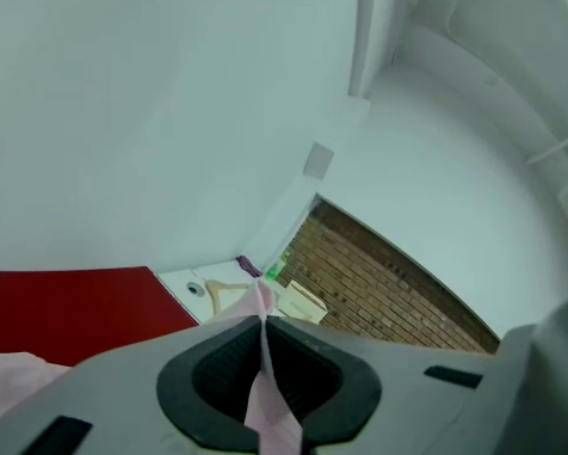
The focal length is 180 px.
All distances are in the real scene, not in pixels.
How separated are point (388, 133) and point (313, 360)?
59.35 inches

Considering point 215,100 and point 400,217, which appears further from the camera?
point 400,217

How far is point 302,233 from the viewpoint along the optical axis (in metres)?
1.335

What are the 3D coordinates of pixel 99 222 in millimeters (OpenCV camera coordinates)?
(-349, -11, 241)

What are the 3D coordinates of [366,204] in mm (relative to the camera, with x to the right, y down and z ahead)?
(542, -147, 1142)

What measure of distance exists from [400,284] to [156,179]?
4.980ft

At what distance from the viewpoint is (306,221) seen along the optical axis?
1341 mm

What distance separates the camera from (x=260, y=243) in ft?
3.689

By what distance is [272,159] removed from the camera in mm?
741

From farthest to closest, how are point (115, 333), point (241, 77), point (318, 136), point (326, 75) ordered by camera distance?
point (318, 136) > point (326, 75) > point (241, 77) > point (115, 333)

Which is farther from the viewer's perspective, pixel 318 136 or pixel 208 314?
pixel 318 136

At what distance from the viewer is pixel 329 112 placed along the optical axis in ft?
3.230

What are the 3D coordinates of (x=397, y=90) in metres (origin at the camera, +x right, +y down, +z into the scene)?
(0.968, -1.115, 1.174)

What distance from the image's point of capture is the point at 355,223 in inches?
50.70

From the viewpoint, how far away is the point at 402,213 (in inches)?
43.61

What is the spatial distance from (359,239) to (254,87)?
1.157 metres

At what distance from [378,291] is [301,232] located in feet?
2.356

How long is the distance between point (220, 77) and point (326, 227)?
1.151m

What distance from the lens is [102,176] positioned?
20.9 centimetres

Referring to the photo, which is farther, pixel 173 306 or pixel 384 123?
pixel 384 123

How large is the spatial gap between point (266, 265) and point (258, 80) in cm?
94.8

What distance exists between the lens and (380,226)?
1.124 m

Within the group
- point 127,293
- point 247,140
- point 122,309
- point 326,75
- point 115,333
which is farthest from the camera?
point 326,75
